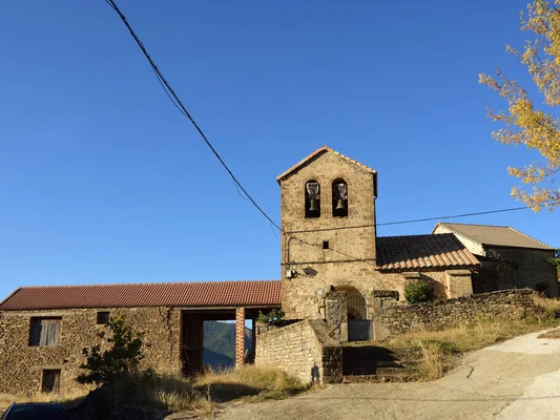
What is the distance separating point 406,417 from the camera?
30.4 feet

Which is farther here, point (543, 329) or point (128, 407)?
point (543, 329)

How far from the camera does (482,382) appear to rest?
11.2 meters

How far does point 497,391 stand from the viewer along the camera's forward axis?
409 inches

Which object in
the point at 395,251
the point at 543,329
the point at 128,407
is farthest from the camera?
the point at 395,251

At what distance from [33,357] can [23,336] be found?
50.2 inches

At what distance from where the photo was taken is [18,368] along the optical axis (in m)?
25.6

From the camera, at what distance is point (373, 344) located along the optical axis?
16497mm

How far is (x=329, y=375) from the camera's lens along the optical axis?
1274 cm

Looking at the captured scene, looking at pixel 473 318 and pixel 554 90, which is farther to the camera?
pixel 473 318

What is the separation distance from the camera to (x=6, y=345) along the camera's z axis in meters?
25.9

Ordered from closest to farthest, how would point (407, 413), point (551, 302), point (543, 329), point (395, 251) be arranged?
point (407, 413) → point (543, 329) → point (551, 302) → point (395, 251)

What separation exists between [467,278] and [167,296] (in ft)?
47.6

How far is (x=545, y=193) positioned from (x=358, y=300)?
1071 cm

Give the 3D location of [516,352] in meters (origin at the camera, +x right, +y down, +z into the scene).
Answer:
(5.97, 3.60, 13.10)

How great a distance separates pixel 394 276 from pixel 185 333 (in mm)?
11569

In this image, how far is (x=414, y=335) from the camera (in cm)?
1745

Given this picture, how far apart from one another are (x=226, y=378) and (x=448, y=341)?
22.2 feet

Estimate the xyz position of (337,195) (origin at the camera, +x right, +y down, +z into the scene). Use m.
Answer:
(2.56, -0.63, 22.93)

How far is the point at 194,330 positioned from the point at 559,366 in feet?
67.8

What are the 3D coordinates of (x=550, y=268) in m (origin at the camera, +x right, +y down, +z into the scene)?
(15.29, 3.30, 29.39)

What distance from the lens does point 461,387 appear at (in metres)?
11.1

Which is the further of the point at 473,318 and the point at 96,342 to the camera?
the point at 96,342
